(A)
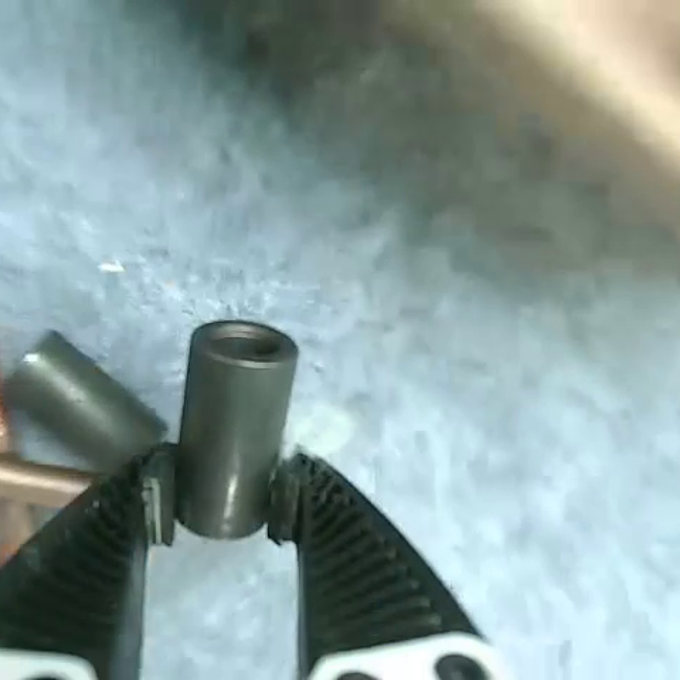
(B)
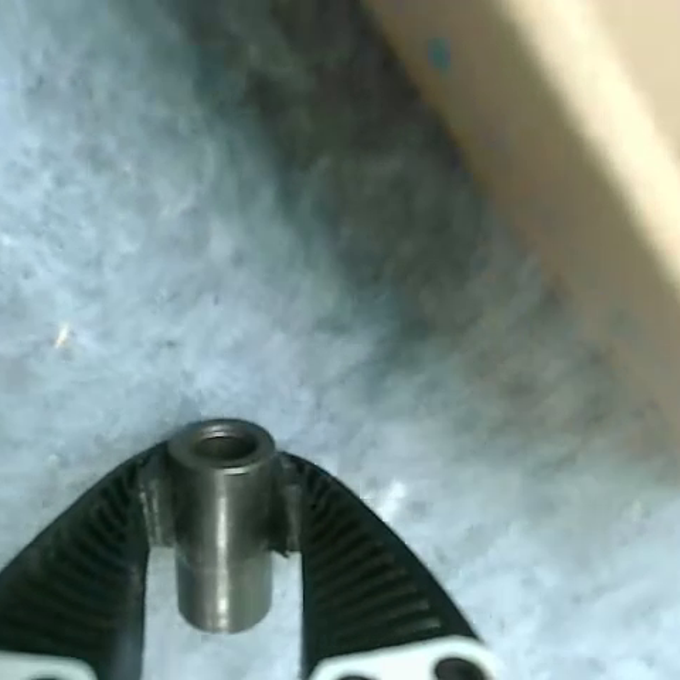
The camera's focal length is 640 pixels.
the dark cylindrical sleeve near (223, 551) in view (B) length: 4 cm
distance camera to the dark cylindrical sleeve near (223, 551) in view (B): 10 cm
